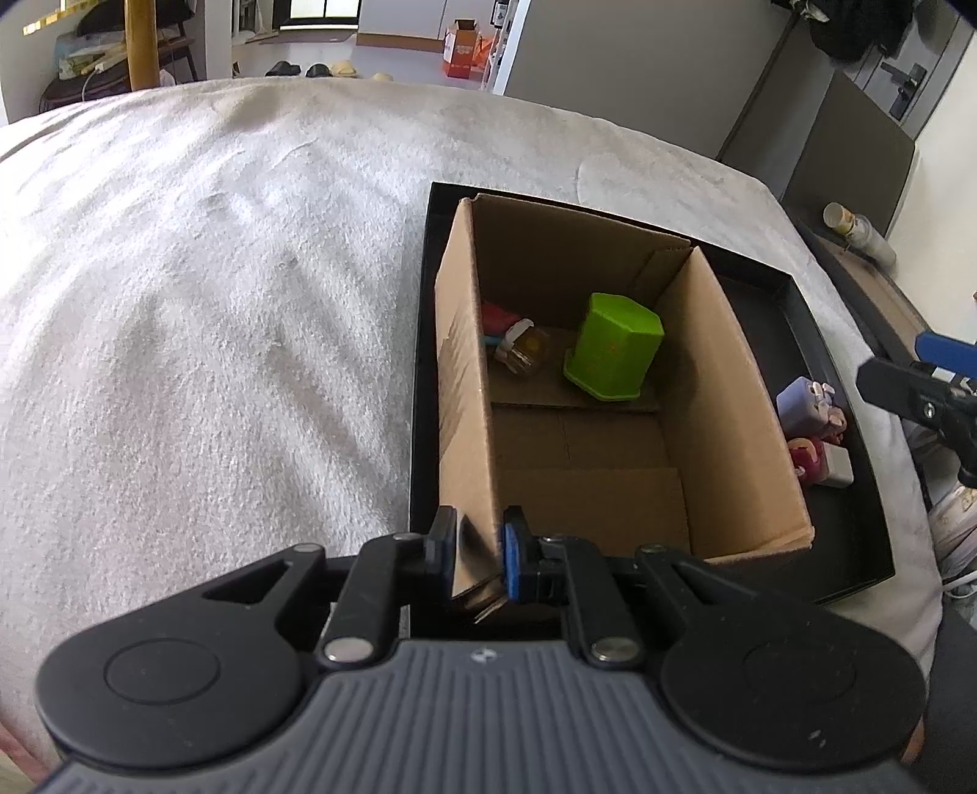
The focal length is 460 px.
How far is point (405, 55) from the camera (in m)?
1.873
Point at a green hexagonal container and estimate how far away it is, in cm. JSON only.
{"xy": [614, 346], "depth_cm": 24.8}
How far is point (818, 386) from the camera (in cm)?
31.7
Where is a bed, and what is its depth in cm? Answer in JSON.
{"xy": [214, 306], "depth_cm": 27.4}
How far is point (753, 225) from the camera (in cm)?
54.1
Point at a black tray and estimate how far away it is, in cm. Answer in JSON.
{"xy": [849, 532], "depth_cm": 29.4}
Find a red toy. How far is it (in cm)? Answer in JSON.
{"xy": [498, 318], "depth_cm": 26.4}
